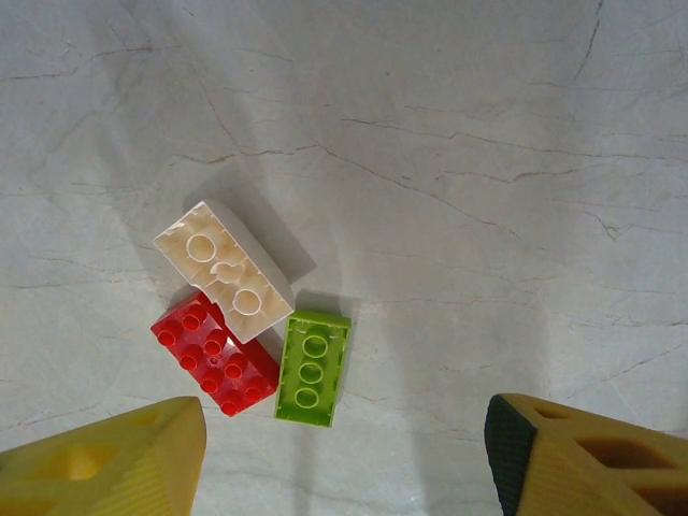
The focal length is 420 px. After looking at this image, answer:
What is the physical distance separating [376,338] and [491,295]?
0.206 feet

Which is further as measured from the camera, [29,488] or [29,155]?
[29,155]

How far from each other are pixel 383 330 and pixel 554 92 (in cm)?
13.5

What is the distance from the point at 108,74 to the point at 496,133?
174mm

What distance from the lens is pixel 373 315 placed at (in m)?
0.219

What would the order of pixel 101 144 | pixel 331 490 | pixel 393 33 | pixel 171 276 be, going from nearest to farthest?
pixel 393 33 → pixel 101 144 → pixel 171 276 → pixel 331 490

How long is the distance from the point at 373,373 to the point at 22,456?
0.598 ft

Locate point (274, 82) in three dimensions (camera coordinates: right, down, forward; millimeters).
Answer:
(-28, -77, 183)

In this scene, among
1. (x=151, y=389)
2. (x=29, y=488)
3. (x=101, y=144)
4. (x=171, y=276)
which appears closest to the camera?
(x=29, y=488)

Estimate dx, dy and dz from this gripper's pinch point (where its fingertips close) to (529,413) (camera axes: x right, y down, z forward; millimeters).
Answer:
(34, -6, -14)

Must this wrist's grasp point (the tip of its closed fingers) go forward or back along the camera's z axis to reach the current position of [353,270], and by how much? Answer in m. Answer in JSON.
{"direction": "forward", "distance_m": 0.118}

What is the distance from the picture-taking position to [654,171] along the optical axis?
0.617 feet

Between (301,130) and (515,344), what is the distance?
0.503 feet

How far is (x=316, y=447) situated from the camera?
9.88 inches

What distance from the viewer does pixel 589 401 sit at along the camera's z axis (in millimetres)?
231

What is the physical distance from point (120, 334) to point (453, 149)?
7.80 inches

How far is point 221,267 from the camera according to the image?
19.2 cm

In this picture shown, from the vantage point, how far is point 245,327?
199 millimetres

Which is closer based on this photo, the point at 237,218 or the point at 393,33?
the point at 393,33

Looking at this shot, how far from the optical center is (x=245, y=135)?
0.191 m

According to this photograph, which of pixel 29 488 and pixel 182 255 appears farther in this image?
pixel 182 255

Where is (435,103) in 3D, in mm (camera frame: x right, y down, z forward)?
(42, -68, 183)

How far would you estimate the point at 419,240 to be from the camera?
0.204 metres

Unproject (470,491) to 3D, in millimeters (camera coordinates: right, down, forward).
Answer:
(81, 143, 257)

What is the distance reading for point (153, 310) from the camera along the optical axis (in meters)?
0.225

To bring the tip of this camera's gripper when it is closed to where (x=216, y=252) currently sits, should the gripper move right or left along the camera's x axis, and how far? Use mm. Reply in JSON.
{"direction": "left", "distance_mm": 56}

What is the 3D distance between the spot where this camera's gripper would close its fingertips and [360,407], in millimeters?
155
